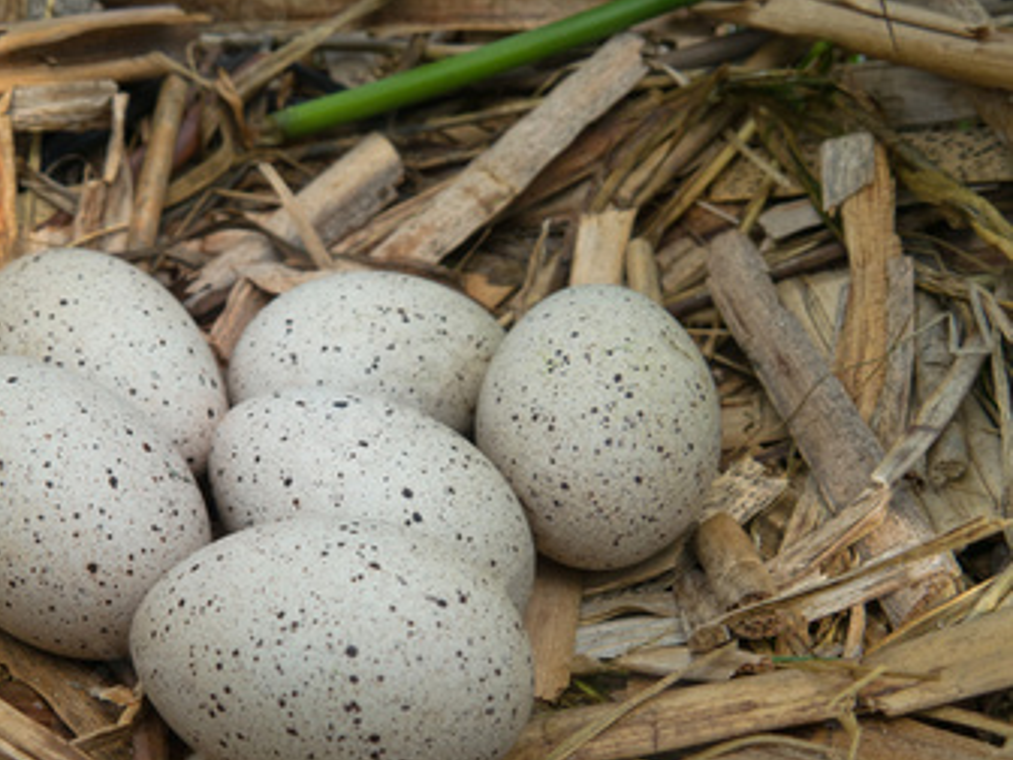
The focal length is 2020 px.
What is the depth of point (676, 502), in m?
0.31
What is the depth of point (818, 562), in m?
0.30
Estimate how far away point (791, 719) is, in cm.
28.4
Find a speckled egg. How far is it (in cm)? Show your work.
Location: (336, 665)
Edge pixels: (134, 628), (529, 698)
Size in the image = sqrt((529 - 134)^2 + (698 - 628)^2) = 401 px
True size ≈ 5.5 cm
Distance = focal length * true size / size in the image = 2020 * 5.5 / 401 = 27.7 cm
